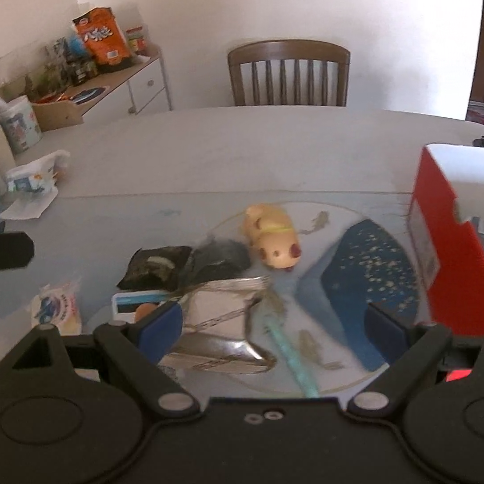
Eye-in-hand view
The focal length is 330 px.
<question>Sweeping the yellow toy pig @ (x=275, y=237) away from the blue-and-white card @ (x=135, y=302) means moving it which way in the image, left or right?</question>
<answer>right</answer>
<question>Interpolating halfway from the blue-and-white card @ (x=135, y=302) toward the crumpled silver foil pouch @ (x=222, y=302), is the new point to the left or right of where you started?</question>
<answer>right</answer>
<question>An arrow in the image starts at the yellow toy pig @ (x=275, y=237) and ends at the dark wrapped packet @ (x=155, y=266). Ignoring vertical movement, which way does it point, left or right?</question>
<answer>left</answer>
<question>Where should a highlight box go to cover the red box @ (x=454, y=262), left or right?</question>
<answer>right</answer>
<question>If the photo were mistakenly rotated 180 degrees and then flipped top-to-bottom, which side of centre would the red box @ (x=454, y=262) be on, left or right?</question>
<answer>left</answer>
